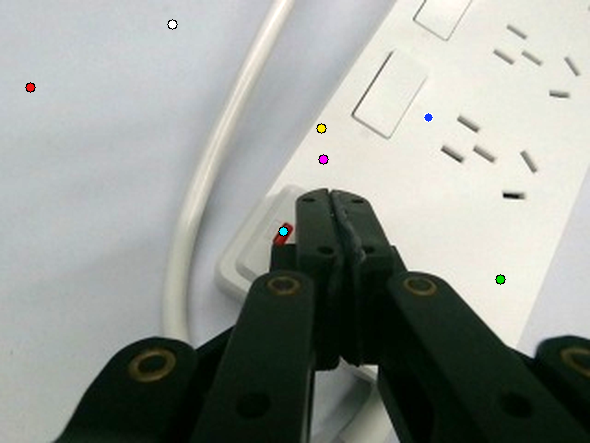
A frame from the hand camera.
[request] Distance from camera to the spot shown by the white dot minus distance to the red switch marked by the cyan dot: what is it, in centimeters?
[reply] 4.2 centimeters
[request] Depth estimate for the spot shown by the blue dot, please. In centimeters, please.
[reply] 12.6 centimeters
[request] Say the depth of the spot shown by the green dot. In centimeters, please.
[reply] 11.7 centimeters
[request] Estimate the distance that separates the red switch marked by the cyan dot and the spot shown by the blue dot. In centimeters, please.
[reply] 6.1 centimeters
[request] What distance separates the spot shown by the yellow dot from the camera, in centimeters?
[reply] 12.0 centimeters
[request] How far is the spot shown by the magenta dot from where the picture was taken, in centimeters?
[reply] 11.8 centimeters
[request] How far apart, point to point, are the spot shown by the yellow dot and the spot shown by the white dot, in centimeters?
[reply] 7.6 centimeters
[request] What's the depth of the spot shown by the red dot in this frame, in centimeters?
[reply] 13.6 centimeters
